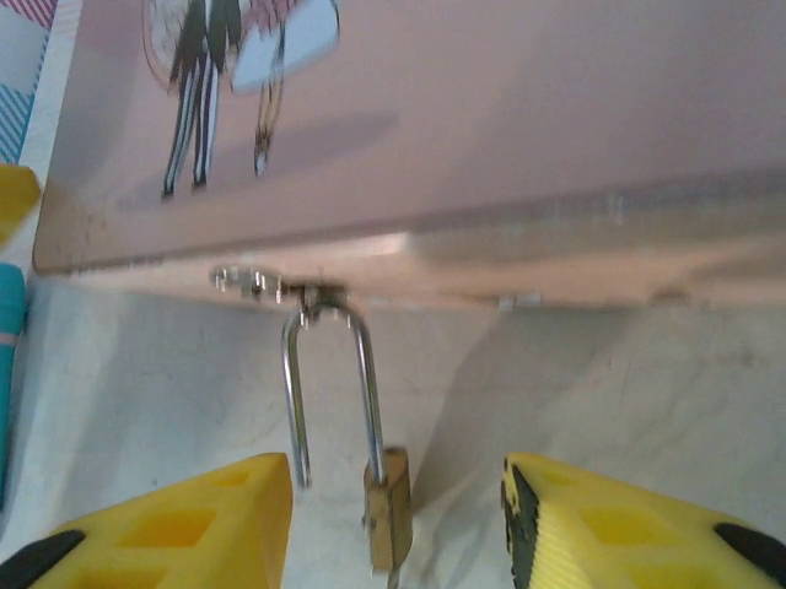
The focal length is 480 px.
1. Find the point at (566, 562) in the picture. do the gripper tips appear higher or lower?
higher
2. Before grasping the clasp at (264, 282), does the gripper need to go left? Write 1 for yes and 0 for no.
1
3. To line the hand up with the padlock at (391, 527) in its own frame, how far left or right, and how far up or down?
left 1 millimetre and down 49 millimetres
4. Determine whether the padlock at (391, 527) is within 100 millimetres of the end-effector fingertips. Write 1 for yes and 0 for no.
1
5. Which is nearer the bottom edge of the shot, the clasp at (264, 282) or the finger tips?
the finger tips
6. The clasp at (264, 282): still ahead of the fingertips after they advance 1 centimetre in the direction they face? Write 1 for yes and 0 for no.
1
